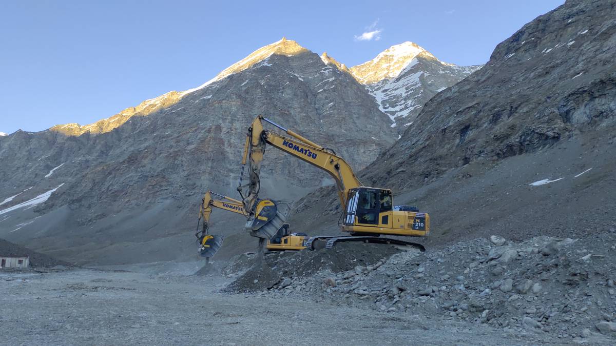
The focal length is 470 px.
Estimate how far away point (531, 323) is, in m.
9.03
